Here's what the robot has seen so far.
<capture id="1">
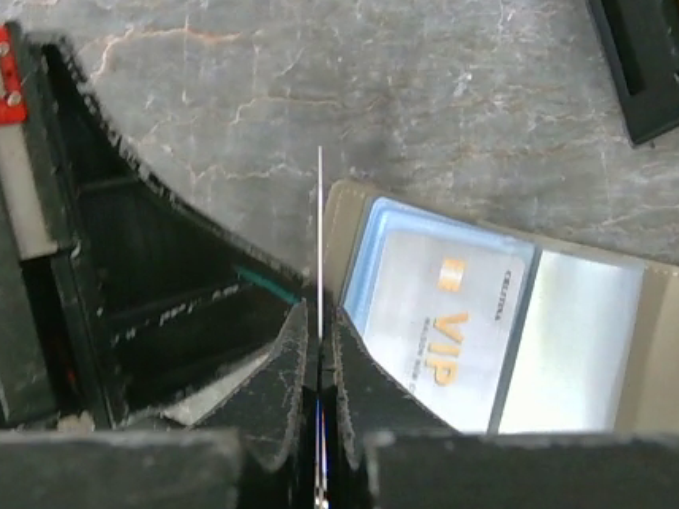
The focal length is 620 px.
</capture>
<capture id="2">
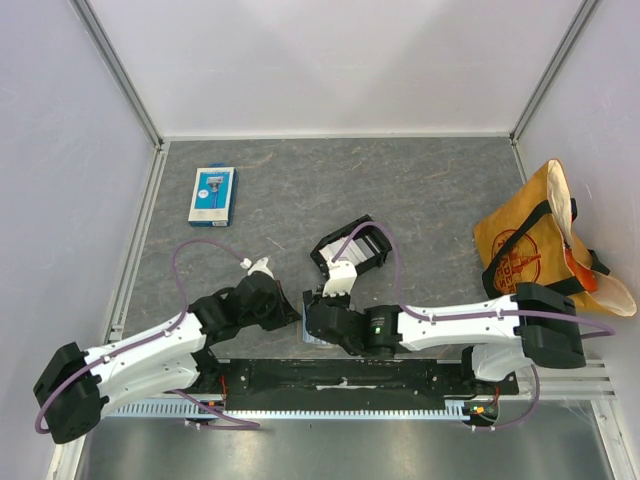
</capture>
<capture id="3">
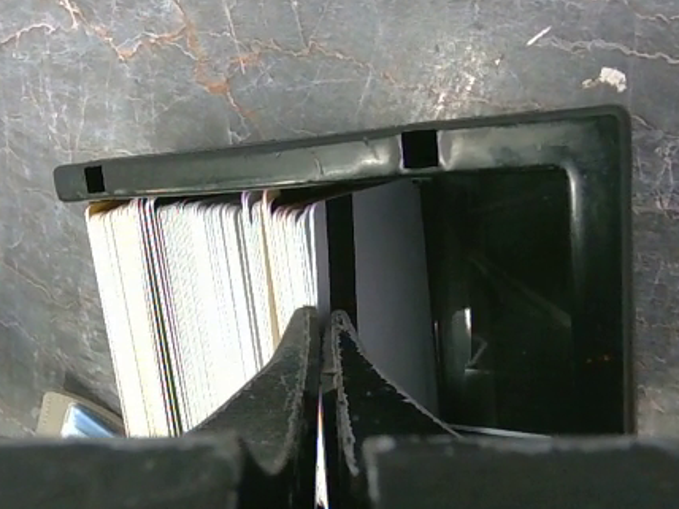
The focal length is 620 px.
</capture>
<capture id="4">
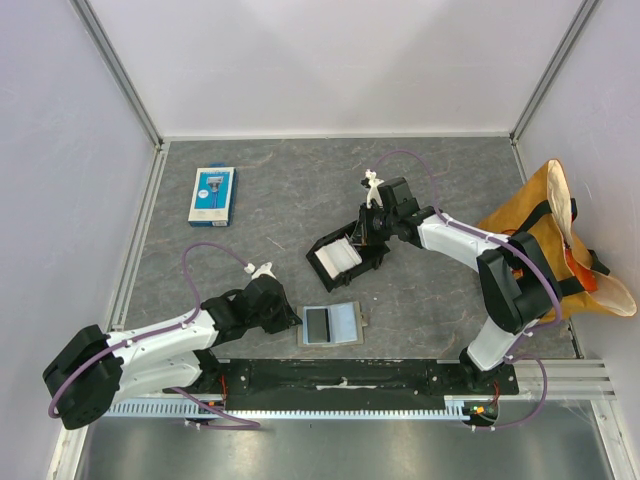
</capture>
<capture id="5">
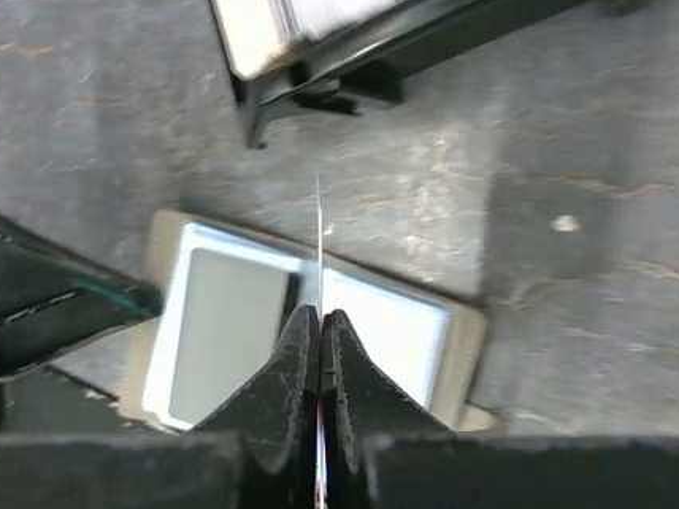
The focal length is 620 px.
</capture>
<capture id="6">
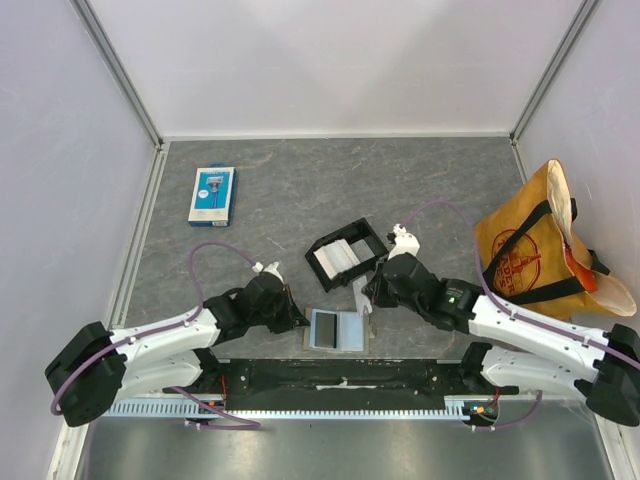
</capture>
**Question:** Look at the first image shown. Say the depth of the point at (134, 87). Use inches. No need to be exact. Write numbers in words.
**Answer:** Twelve inches

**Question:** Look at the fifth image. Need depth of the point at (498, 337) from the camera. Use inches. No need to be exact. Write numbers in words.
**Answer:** Ten inches

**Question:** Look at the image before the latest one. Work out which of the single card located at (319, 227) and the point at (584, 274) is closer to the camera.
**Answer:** The point at (584, 274)

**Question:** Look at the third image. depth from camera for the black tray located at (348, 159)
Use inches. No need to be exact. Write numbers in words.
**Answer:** Five inches

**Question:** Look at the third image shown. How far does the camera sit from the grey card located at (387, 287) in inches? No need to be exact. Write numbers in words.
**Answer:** Seven inches

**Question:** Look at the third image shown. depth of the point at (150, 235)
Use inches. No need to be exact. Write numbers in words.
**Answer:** Seven inches

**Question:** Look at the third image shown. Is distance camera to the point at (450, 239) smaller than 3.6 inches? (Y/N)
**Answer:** N

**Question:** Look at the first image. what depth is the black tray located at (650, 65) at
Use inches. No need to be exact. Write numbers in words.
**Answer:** Eight inches

